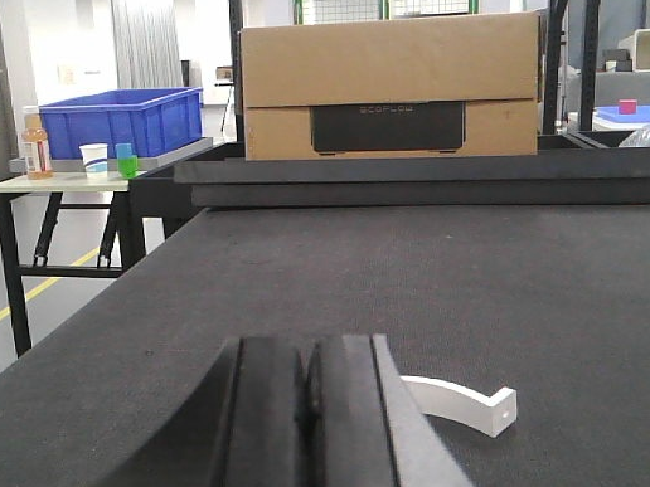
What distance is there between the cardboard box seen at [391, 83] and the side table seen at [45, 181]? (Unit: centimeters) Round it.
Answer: approx. 102 cm
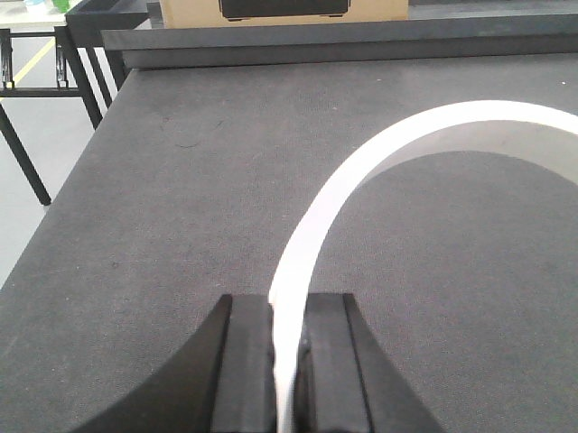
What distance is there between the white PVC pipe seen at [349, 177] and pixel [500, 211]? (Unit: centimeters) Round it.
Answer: approx. 48 cm
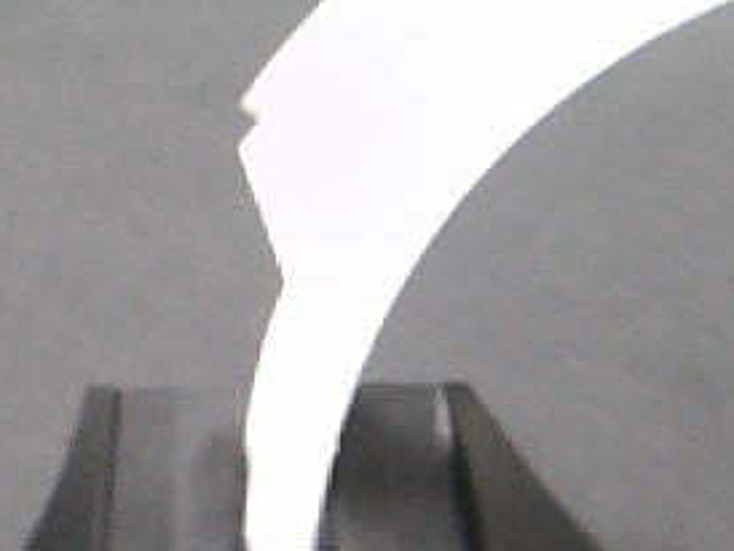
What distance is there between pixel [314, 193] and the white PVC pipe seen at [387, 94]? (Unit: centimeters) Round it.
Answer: approx. 1 cm
